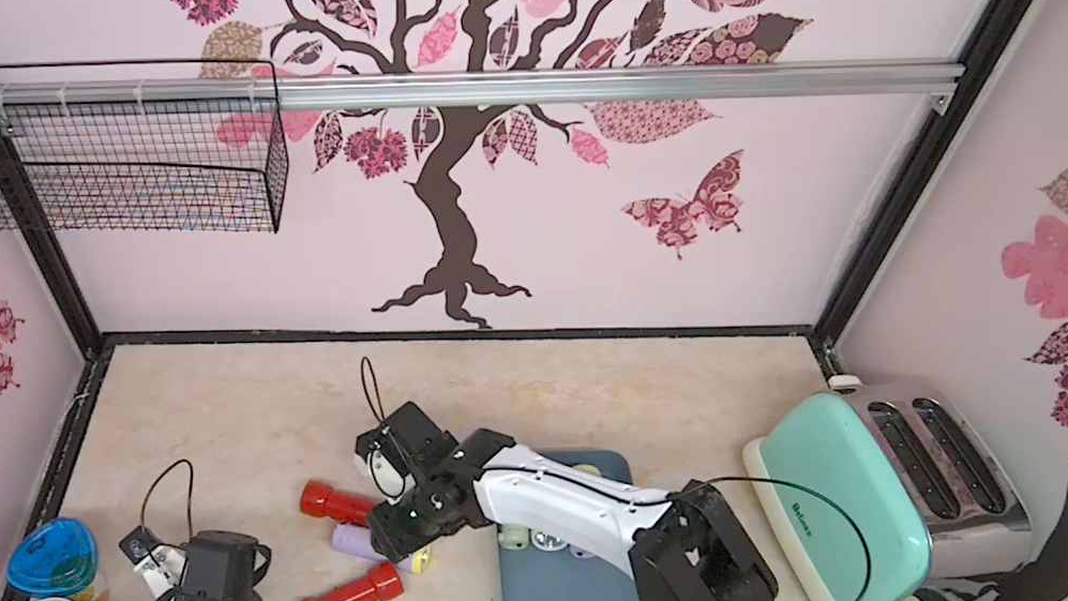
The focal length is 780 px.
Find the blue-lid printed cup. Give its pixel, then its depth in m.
(57, 556), 0.879 m
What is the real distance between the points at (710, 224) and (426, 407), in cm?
50.3
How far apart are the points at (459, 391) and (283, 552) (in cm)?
35.5
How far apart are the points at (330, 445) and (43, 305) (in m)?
0.48
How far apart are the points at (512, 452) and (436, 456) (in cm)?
9.8
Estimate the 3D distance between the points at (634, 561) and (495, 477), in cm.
16.7
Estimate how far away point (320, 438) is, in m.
1.11
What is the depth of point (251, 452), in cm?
109.5
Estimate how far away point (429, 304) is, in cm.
124.4
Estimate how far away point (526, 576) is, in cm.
97.0
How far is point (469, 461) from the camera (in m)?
0.72
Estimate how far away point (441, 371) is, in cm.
120.7
